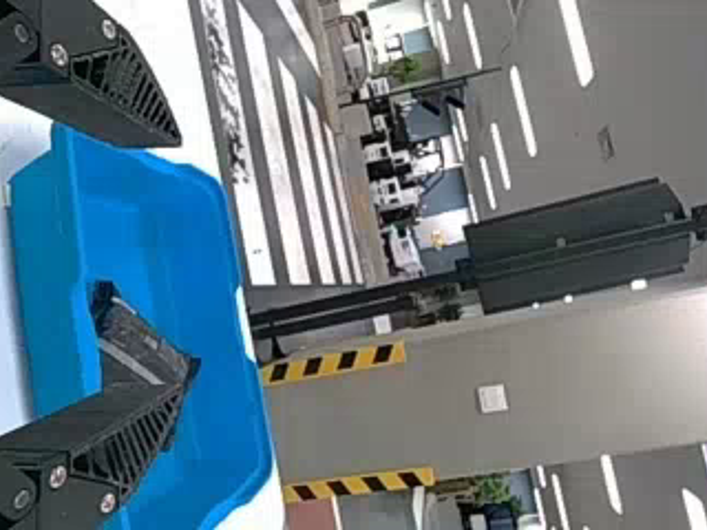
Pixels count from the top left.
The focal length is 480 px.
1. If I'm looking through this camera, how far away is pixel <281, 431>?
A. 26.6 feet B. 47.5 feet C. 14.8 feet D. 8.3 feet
D
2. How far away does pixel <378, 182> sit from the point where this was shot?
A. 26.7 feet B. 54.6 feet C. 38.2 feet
A
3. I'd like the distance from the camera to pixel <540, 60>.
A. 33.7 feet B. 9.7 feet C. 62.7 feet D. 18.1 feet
D
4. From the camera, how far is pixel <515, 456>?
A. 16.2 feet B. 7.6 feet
B
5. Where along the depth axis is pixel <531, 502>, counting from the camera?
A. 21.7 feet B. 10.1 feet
A
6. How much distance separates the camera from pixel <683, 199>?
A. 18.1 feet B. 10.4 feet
B
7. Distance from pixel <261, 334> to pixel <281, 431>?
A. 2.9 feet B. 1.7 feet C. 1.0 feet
B
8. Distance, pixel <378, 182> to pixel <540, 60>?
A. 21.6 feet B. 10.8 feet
B
